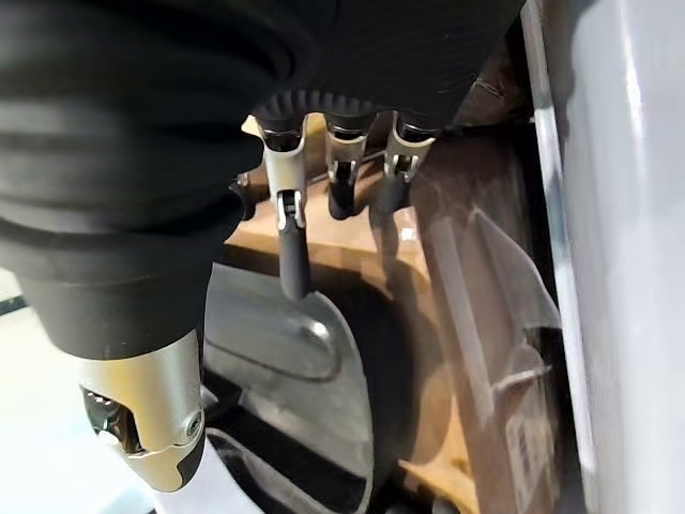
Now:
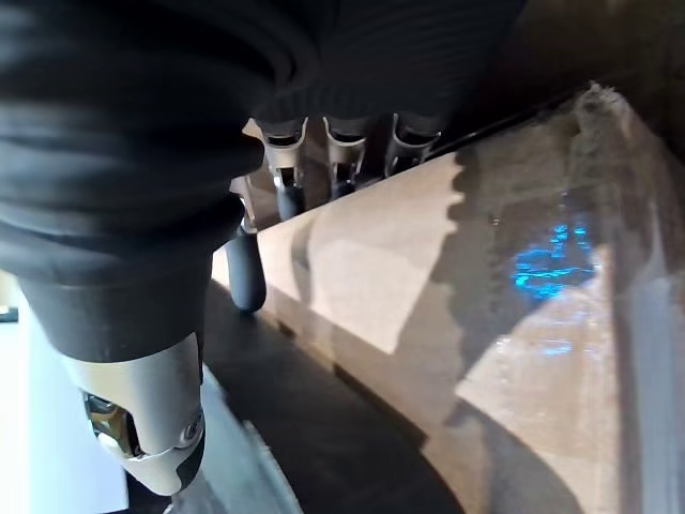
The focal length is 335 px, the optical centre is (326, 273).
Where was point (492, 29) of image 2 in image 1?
on the gripper
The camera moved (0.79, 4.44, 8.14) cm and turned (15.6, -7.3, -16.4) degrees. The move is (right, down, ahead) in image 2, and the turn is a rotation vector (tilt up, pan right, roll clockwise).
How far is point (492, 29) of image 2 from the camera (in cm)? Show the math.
Same point in image 1: it moves with the camera, so can't triangulate
Estimated depth ≈ 5.8 cm
